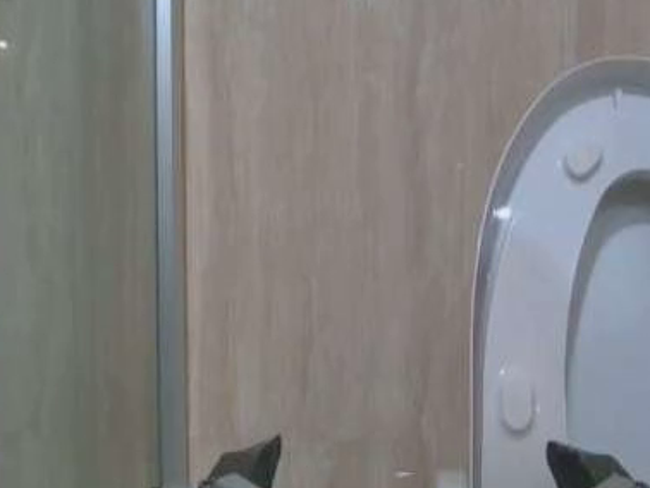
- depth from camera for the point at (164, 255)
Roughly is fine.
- The depth is 33 inches.
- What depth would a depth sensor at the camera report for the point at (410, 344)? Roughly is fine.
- The camera is 33 inches from the point at (410, 344).
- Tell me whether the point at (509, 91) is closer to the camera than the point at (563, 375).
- Nope.
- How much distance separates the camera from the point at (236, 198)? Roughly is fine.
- It's roughly 35 inches from the lens.
